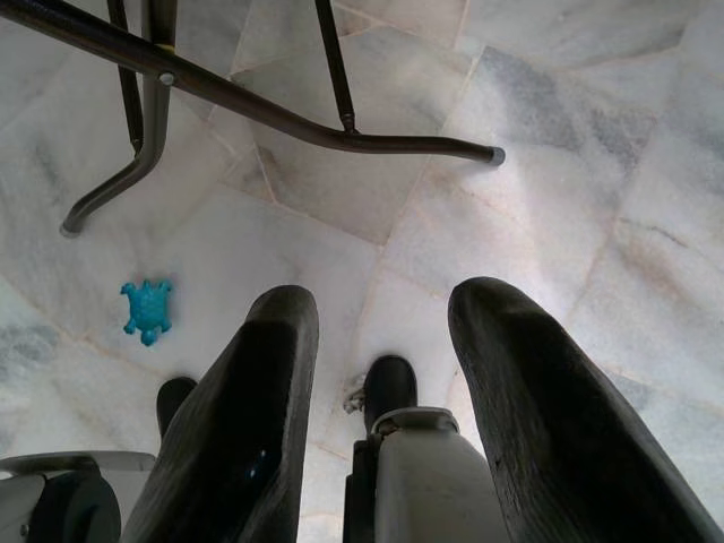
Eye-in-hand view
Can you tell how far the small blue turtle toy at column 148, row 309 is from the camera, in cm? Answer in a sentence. The small blue turtle toy at column 148, row 309 sits about 65.1 cm away.
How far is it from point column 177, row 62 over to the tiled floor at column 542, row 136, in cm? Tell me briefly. Roughly 51.1 cm in a straight line.
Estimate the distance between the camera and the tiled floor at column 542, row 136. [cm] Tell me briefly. Maybe 66.0 cm.
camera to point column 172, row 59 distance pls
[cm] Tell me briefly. 34.4 cm.
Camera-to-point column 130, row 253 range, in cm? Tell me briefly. Roughly 67.1 cm.
